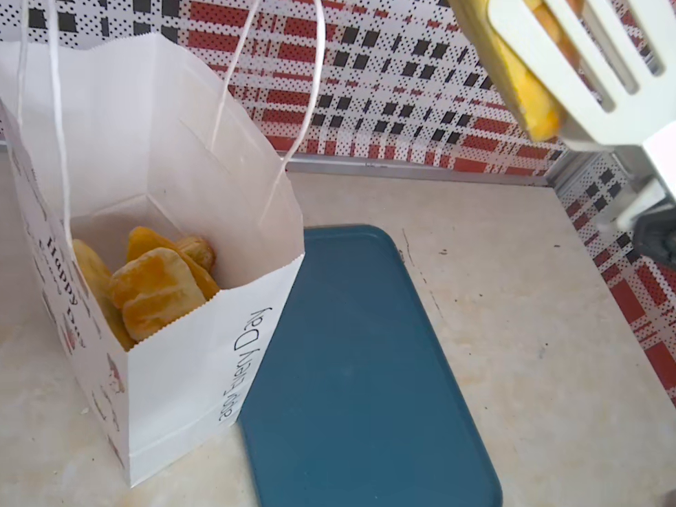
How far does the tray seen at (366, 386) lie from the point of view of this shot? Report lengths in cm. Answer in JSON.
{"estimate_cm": 53.0}
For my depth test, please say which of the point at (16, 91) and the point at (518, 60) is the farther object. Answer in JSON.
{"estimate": "point at (16, 91)"}
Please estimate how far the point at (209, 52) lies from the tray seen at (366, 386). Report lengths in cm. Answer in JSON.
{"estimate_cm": 43.2}
